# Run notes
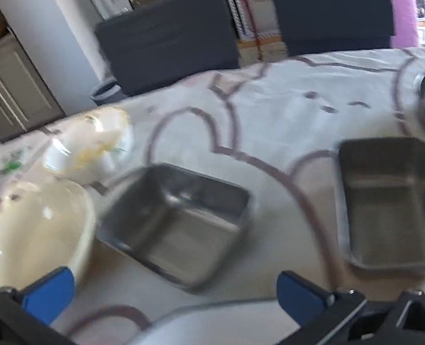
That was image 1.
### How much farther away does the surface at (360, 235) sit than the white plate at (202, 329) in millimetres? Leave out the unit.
48

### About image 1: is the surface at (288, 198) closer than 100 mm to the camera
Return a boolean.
False

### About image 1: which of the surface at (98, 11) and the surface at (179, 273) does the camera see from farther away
surface at (98, 11)

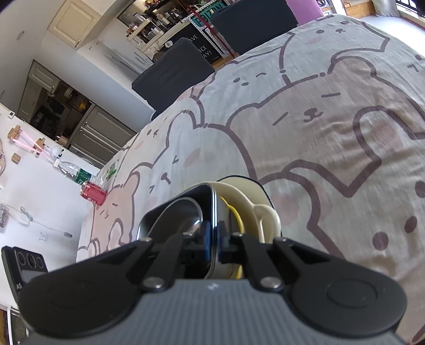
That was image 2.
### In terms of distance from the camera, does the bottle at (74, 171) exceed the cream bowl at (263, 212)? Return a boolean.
True

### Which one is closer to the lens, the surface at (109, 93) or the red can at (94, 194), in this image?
red can at (94, 194)

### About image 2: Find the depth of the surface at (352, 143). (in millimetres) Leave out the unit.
215

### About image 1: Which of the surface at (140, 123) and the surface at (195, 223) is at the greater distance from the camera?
surface at (140, 123)

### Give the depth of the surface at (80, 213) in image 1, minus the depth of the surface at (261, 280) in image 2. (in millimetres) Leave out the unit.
261

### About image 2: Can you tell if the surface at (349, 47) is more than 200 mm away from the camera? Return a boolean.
True

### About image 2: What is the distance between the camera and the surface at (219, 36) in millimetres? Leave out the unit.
1581

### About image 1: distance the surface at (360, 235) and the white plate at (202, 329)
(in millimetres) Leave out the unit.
160

